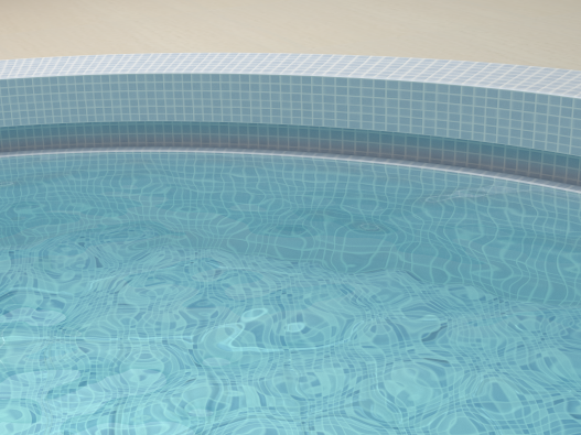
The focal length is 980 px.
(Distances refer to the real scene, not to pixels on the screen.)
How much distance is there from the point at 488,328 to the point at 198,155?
5.52 feet

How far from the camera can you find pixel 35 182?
366 cm

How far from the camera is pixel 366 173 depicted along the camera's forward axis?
12.1ft

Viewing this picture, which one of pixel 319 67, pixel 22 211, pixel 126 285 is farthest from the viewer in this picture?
pixel 319 67

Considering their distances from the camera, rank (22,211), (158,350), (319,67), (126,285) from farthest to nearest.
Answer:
(319,67), (22,211), (126,285), (158,350)

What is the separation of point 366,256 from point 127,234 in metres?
0.78

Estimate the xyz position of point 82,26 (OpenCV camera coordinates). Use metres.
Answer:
(-1.13, -1.04, 5.22)

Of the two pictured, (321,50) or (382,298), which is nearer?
(382,298)

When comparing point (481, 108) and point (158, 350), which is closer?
point (158, 350)

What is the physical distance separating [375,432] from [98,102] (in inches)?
86.5

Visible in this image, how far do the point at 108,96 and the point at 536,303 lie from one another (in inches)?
77.0

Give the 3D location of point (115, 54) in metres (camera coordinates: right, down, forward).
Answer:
(-0.76, -0.71, 4.17)

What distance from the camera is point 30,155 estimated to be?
3.96 meters

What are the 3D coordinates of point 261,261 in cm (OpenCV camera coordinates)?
(-9, 13, 296)

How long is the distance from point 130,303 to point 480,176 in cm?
150

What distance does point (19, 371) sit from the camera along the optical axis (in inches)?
93.6

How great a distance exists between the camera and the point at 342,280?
2841 mm

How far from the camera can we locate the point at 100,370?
7.81ft

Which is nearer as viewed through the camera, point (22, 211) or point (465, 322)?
point (465, 322)

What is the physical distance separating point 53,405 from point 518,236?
5.16ft

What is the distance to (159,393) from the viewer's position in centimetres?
229

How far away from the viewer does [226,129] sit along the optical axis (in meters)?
4.00

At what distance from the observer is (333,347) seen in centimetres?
248
